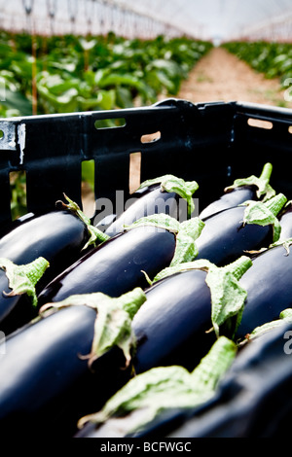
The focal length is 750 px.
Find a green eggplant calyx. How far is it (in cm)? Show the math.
Location: (167, 389)
Endpoints: (80, 426), (234, 358)
Span in pixels = sqrt((234 - 80)^2 + (426 - 358)^2) = 168 px
True span: about 12.1 cm
Depth = focal length * true span / span in pixels = 750 * 12.1 / 168 = 54.0 cm
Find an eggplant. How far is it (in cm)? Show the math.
Location: (120, 262)
Endpoints: (40, 300), (201, 223)
Span in pixels = sqrt((201 - 40)^2 + (300 - 223)^2) = 178 px
True span: about 16.2 cm
Depth = focal length * true span / span in pixels = 750 * 16.2 / 178 = 68.3 cm
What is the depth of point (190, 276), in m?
0.636
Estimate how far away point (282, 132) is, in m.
0.928
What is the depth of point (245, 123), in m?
0.988
